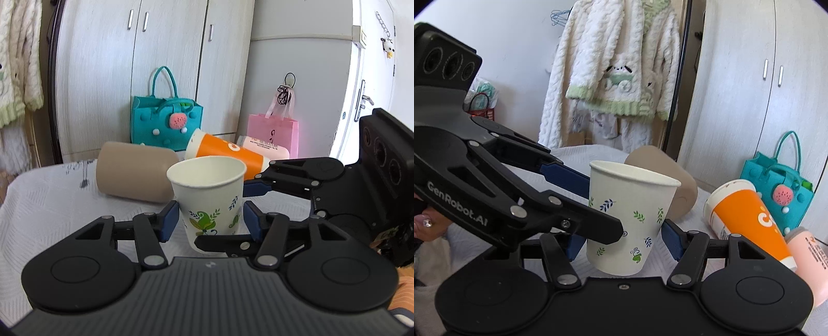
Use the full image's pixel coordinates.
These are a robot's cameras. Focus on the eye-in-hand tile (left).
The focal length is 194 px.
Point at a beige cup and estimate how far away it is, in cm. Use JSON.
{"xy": [135, 172], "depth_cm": 22.4}
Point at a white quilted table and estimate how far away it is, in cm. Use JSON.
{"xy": [51, 196], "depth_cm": 21.2}
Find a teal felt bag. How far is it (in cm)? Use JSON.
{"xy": [166, 124], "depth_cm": 74.7}
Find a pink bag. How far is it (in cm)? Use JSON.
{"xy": [273, 131], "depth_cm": 94.4}
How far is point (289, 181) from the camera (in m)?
0.169
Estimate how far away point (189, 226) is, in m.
0.150
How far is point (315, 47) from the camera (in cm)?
70.5
